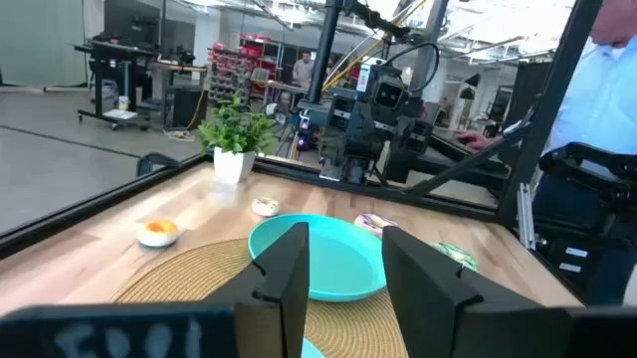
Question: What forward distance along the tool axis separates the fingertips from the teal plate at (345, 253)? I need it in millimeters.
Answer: 345 mm

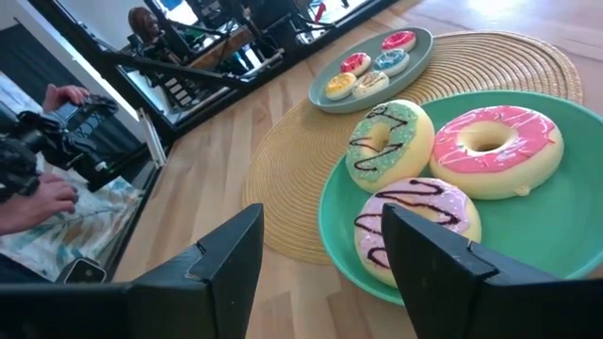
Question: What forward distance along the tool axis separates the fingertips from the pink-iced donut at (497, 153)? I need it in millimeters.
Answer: 94 mm

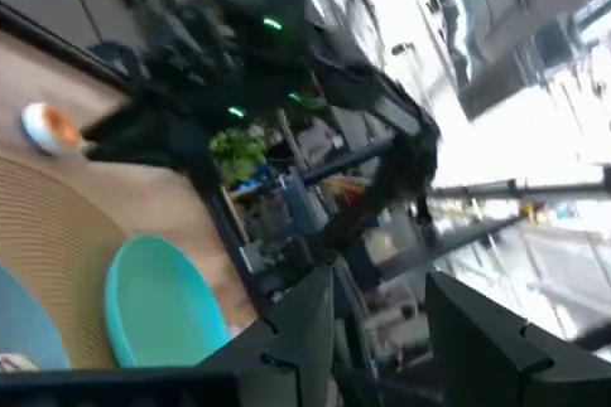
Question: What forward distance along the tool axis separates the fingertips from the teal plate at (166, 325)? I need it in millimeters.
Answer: 281 mm

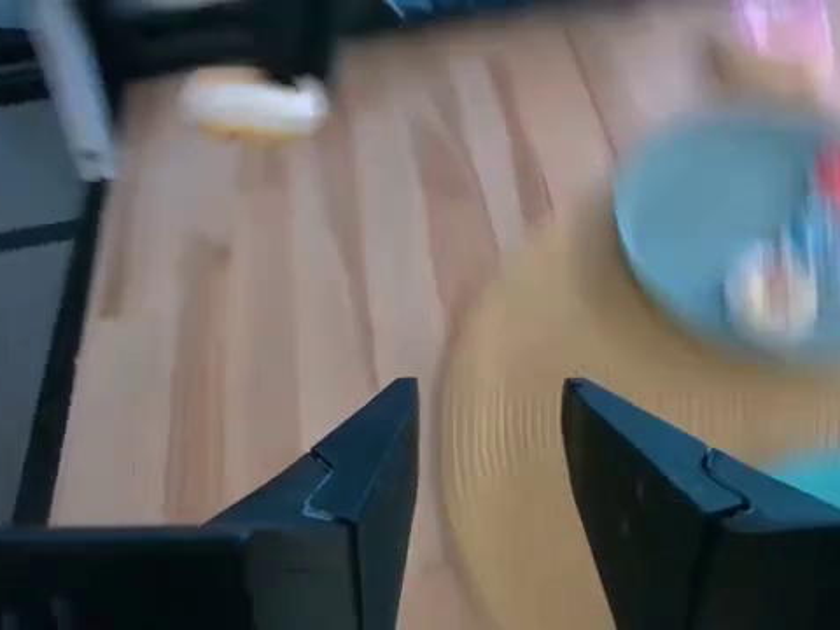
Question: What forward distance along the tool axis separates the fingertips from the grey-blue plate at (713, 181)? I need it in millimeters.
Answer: 287 mm

